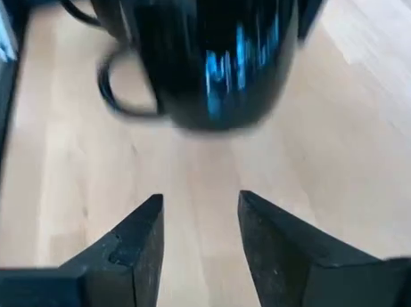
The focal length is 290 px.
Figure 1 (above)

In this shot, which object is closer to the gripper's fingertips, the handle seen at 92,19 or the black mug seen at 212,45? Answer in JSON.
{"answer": "black mug"}
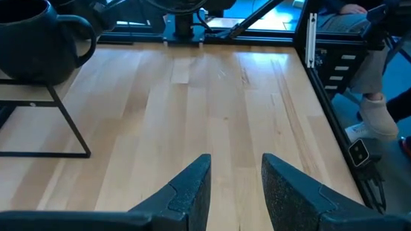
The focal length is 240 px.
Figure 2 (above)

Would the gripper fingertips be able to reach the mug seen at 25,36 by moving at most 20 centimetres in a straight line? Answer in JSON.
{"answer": false}
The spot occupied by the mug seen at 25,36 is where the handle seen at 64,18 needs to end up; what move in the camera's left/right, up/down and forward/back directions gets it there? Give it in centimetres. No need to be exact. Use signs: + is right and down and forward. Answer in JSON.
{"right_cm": -3, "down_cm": 4, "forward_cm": -4}
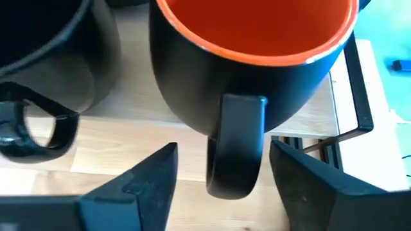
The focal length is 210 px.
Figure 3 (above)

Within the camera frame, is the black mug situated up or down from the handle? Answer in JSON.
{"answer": "up"}
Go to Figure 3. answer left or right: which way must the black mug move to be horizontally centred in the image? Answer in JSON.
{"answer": "right"}
